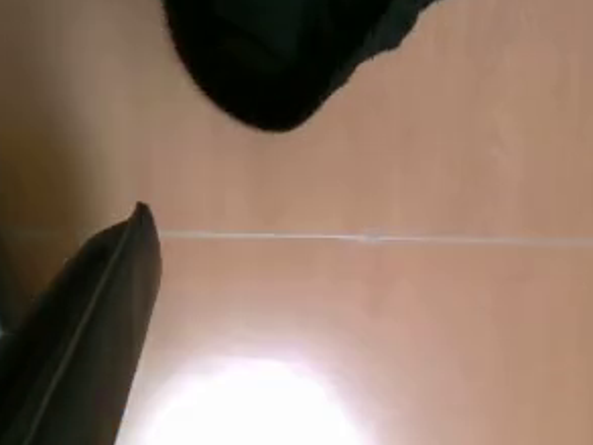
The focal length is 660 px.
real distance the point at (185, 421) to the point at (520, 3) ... 22.9 inches
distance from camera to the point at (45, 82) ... 27.6 inches
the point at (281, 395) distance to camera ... 29.7 inches
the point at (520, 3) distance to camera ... 26.9 inches
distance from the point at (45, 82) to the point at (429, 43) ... 15.4 inches
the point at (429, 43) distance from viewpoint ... 27.1 inches
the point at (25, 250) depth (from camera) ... 28.7 inches
